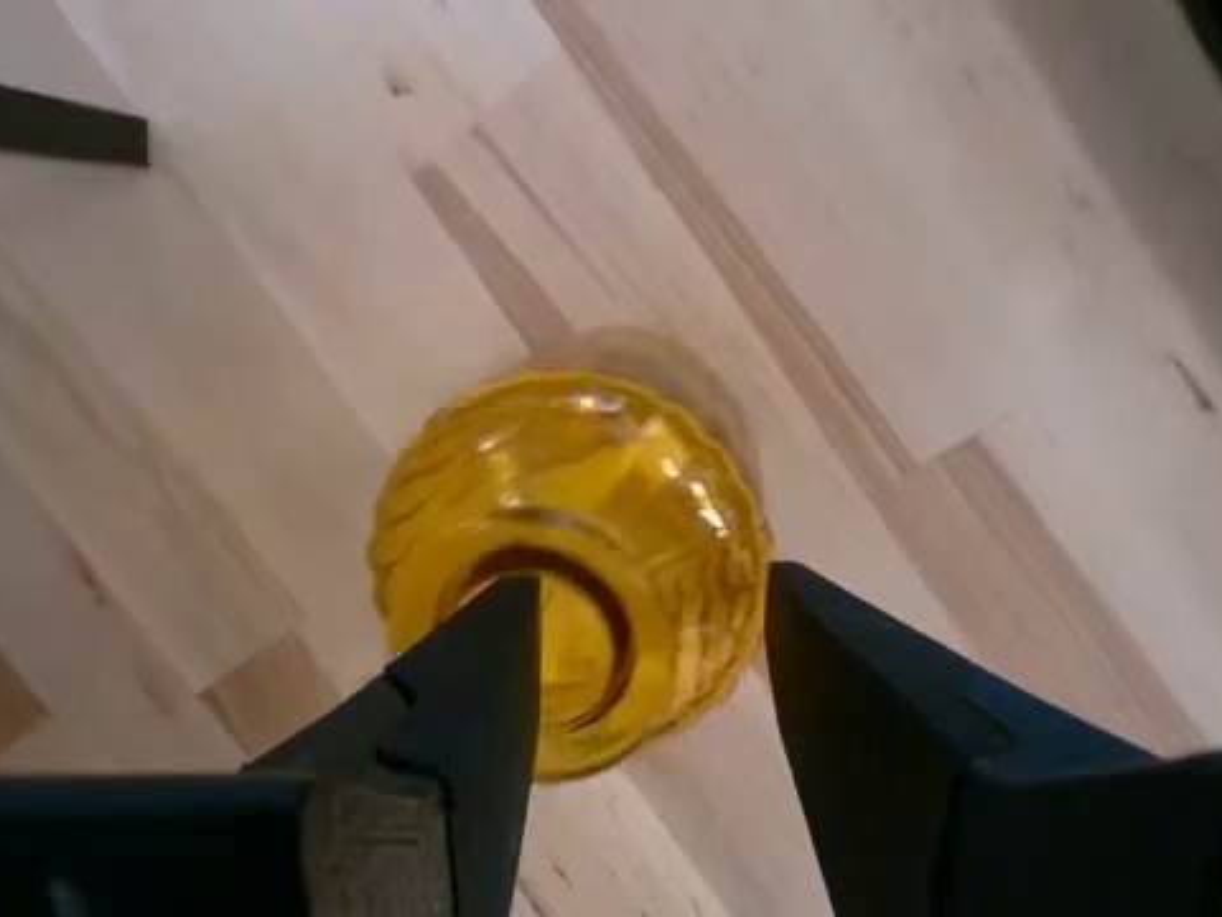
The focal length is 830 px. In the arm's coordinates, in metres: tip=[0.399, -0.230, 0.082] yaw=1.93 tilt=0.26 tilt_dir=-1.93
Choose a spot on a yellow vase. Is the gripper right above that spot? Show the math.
Yellow vase: at (574, 480)
Spot straight below the gripper: (657, 599)
Gap right in the picture ≈ -0.011 m
Gap up in the picture ≈ 0.016 m
Picture right, in the arm's axes = (cos(yaw), sin(yaw)) = (cos(1.93), sin(1.93)) = (-0.352, 0.936)
Picture up, in the arm's axes = (-sin(yaw), cos(yaw)) = (-0.936, -0.352)
Move = gap right × picture right + gap up × picture up = -0.011 × (-0.352, 0.936) + 0.016 × (-0.936, -0.352) = (-0.011, -0.016) m
New position = tip + move = (0.399, -0.230) + (-0.011, -0.016) = (0.388, -0.246) m
Length of the move = √((-0.011)² + (-0.016)²) = 0.019 m
Lined up (within 0.02 m)? 0.019 < 0.02, so yes
